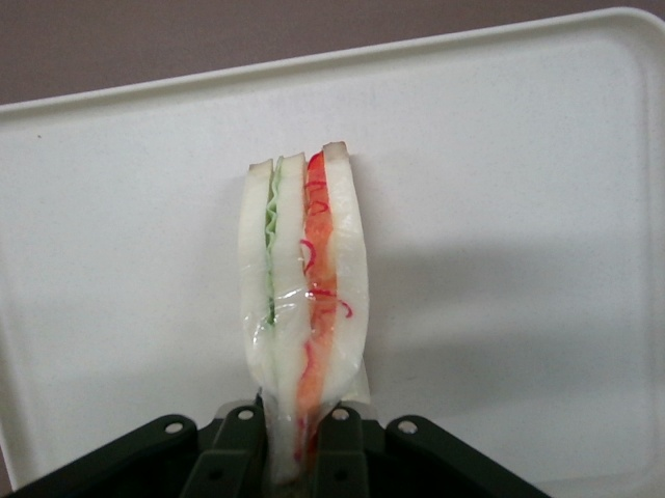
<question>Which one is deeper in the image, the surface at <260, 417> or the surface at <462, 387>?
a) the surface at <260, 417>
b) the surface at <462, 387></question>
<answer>b</answer>
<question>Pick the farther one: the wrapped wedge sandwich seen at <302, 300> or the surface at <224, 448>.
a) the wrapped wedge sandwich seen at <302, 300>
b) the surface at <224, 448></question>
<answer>a</answer>
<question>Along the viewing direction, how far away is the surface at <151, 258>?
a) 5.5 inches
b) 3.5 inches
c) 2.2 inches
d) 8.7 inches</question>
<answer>d</answer>
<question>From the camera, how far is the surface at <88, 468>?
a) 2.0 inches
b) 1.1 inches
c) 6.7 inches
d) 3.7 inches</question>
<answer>d</answer>
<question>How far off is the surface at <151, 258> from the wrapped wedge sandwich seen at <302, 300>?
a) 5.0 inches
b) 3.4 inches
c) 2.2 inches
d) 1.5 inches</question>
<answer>a</answer>
